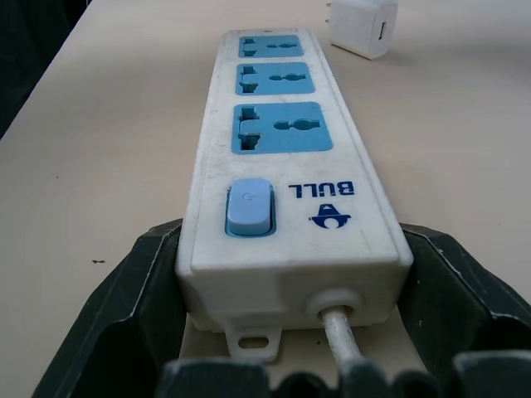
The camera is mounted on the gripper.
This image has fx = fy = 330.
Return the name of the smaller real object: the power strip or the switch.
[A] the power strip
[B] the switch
[B]
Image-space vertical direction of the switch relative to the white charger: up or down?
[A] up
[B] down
[B]
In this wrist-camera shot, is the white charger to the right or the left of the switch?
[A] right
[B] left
[A]
